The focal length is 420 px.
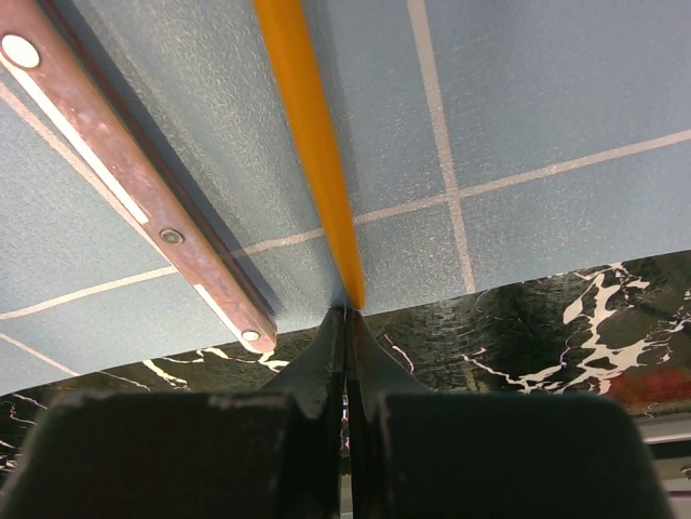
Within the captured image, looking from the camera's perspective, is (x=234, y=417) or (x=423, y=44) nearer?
(x=234, y=417)

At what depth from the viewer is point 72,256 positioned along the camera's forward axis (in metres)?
0.123

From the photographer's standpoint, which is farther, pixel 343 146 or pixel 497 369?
pixel 497 369

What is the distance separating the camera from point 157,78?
8.3 cm

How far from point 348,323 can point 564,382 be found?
136mm

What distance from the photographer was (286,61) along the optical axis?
0.077 m

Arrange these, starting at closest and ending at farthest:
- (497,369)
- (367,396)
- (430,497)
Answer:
(430,497)
(367,396)
(497,369)

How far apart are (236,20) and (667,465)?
37.2 cm

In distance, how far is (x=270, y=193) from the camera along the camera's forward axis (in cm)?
10.7

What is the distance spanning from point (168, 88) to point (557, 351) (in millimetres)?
175

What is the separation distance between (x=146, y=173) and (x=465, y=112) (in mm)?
71

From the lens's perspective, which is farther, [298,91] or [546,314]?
[546,314]

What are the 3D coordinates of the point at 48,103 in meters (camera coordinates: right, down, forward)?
(-0.057, -0.031, 0.079)

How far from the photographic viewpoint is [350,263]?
0.397 ft

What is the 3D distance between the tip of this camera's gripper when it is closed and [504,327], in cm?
6.4

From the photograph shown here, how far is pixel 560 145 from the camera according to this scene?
0.100 metres

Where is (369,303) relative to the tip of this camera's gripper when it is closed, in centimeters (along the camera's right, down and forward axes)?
(0.9, -0.6, -0.4)

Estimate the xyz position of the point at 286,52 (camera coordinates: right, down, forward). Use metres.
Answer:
(-0.011, -0.038, 0.076)

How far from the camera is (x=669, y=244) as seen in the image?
0.128 metres

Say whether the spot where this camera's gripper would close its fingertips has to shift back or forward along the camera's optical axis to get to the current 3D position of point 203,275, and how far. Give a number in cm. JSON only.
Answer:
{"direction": "back", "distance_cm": 3.3}

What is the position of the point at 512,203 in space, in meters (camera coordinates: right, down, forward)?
(0.044, -0.016, 0.113)

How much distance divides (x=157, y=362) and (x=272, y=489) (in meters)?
0.164

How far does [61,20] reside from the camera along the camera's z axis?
7.4 centimetres

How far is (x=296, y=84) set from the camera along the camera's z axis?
0.080m

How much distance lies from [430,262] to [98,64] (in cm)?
9.6

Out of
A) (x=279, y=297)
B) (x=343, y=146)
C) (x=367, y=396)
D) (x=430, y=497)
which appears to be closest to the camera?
(x=430, y=497)

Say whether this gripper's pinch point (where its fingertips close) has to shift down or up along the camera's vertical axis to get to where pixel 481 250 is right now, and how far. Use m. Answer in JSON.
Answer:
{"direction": "up", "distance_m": 0.024}
